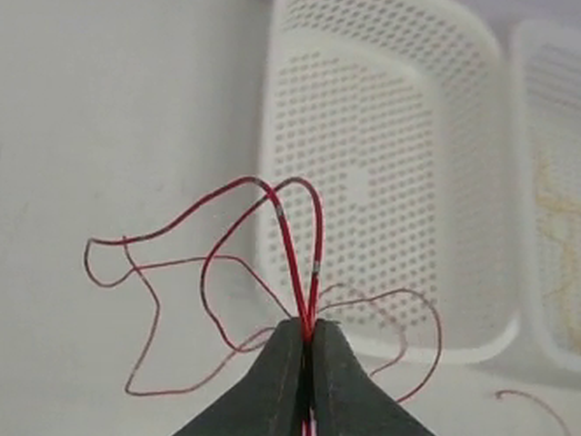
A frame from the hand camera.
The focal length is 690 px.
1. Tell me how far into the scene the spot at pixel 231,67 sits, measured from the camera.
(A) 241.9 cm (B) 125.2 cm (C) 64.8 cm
C
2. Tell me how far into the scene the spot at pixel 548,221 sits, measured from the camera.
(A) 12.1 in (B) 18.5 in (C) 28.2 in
C
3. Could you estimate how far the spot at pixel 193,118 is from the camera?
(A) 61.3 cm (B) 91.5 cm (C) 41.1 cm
A
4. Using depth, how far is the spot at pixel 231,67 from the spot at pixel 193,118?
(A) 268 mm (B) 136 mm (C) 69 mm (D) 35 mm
C
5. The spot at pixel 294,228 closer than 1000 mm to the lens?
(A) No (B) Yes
B
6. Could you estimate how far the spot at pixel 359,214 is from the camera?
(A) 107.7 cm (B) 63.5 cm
B
